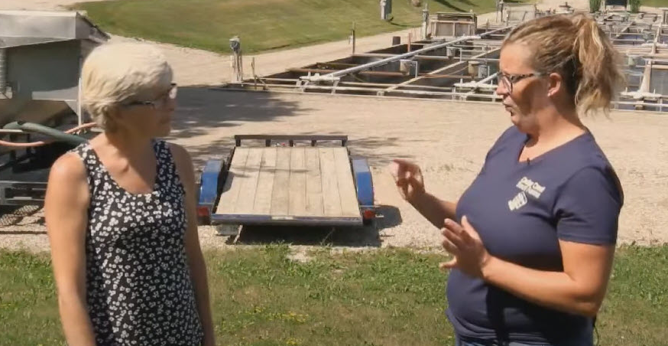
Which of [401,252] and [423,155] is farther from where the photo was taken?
[423,155]

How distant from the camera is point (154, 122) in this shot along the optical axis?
334 cm

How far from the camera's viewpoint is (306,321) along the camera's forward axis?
306 inches

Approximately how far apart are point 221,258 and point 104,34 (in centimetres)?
353

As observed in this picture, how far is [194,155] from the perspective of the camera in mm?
16612

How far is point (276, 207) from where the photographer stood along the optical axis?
37.7 feet

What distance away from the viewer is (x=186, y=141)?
18.0 meters

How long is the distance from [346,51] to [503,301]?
1425 inches

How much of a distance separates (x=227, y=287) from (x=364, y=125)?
1182cm

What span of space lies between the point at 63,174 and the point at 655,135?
1809cm

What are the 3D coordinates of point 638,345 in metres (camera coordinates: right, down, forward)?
(2.07, 1.17, 7.23)

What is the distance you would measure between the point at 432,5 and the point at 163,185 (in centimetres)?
6771

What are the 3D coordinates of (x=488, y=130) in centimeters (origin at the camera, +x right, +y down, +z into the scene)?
(293, -80, 2030)

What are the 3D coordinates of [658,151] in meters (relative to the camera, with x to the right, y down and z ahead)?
(5.53, -0.37, 18.20)

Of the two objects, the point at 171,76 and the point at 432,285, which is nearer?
the point at 171,76

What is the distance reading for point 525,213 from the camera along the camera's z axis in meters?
3.20

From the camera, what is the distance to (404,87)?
28056 millimetres

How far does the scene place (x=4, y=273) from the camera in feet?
30.3

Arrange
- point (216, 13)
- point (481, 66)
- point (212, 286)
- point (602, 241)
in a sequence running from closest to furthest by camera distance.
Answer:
point (602, 241), point (212, 286), point (481, 66), point (216, 13)

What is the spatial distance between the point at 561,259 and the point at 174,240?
3.96 ft

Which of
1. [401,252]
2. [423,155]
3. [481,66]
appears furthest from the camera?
[481,66]

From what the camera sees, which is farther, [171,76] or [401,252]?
[401,252]

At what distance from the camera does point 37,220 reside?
12177mm
